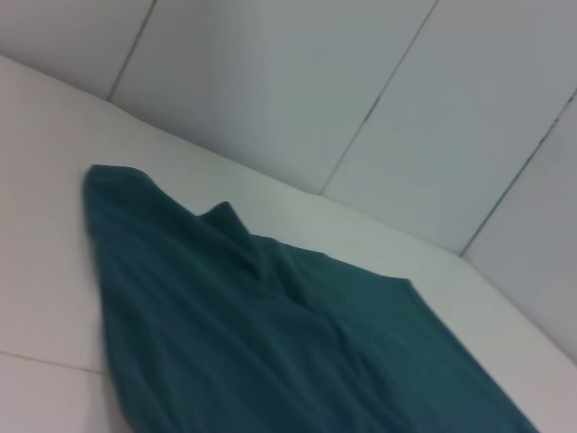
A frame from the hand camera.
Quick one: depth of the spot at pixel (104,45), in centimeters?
Roughly 83.8 cm.
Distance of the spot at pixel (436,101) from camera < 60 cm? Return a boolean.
False
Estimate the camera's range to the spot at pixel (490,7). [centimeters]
Roughly 100.1 cm.
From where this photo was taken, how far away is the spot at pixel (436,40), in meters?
Roughly 0.996 m.
